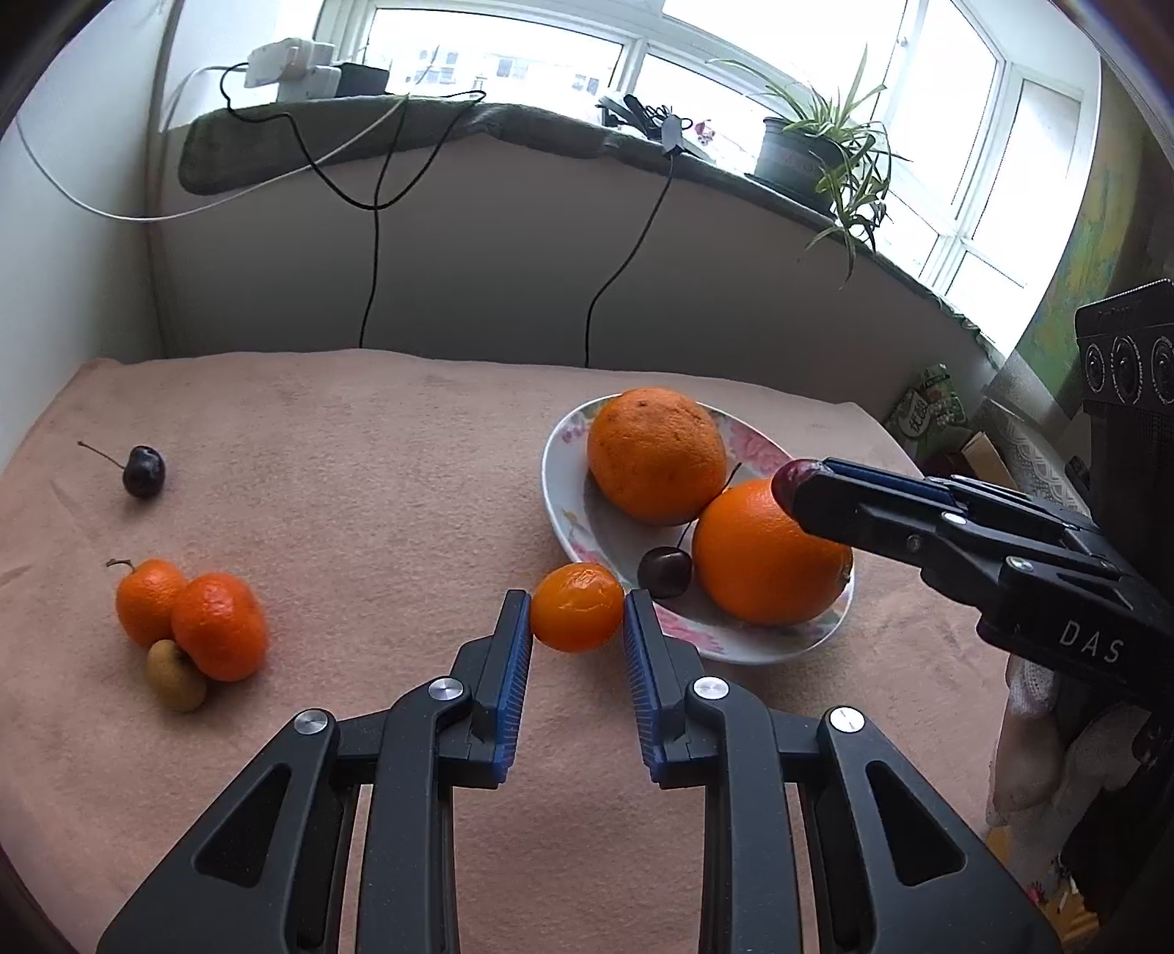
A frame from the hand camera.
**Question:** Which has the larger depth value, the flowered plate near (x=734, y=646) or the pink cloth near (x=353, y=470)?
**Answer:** pink cloth

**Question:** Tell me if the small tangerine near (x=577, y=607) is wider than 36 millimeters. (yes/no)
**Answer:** no

